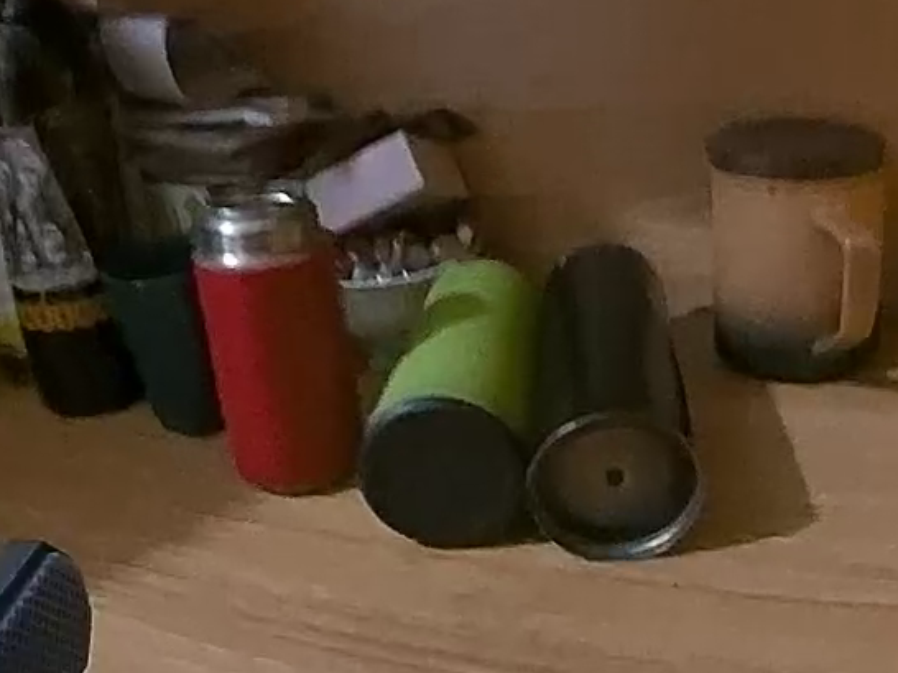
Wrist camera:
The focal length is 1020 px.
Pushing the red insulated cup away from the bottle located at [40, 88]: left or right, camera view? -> right
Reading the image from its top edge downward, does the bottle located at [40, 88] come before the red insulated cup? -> yes
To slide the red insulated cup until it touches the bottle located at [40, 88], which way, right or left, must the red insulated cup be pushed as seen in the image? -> left
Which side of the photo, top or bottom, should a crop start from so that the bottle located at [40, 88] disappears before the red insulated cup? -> top
